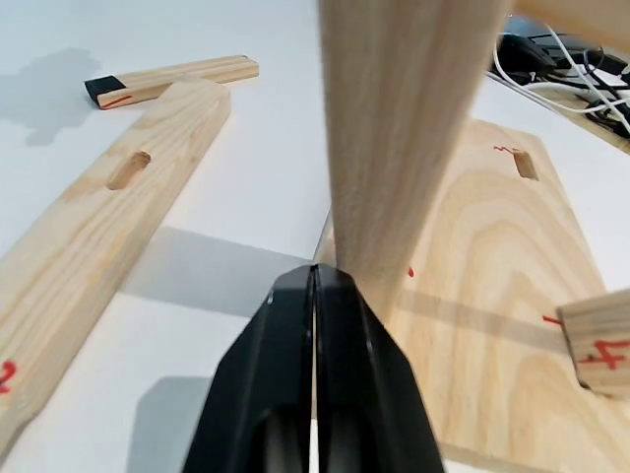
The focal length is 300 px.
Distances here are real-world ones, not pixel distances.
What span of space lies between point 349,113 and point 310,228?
0.350 ft

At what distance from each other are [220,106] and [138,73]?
8.0cm

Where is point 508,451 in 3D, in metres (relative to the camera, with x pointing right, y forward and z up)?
(0.069, 0.107, -0.071)

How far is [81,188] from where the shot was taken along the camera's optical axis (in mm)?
144

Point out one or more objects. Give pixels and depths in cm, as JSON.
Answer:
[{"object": "crossbar", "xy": [595, 340], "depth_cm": 12.5}, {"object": "loose leg", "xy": [88, 226], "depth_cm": 13.2}, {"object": "seat board", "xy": [493, 226], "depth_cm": 16.8}]

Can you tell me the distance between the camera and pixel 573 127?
31.9cm

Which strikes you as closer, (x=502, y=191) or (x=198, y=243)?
(x=198, y=243)

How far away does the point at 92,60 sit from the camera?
0.247 m

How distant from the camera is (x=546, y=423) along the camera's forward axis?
4.50 inches

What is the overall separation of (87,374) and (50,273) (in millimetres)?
42

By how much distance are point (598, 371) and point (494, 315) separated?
43 millimetres

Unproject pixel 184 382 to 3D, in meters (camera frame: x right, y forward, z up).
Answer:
(-0.050, 0.114, -0.049)

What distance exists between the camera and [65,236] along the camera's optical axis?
4.99 inches

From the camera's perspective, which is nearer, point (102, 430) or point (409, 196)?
point (409, 196)

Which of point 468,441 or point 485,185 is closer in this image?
point 468,441

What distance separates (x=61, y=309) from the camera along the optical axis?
10.8cm

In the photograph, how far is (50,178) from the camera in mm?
164

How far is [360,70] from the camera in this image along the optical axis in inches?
2.28
